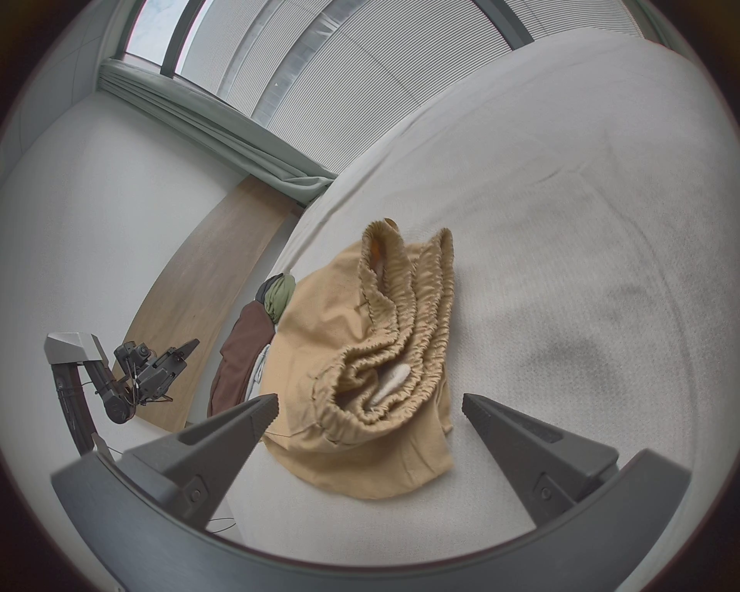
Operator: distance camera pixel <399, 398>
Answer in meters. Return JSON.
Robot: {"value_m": 0.089}
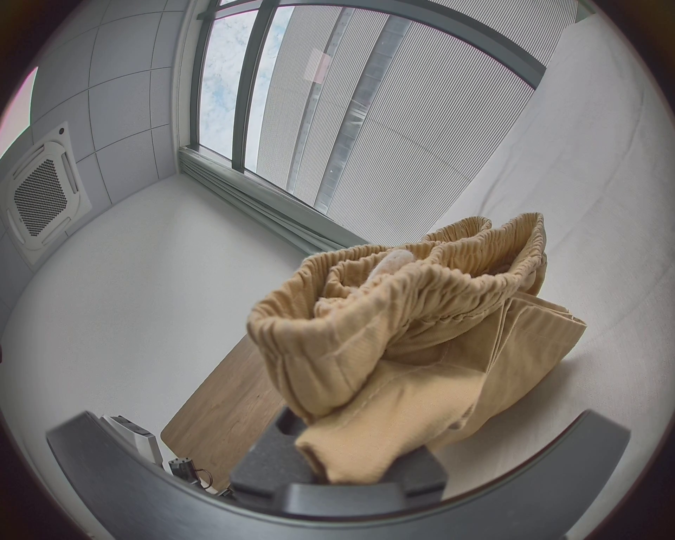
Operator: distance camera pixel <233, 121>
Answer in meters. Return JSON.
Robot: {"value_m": 1.179}
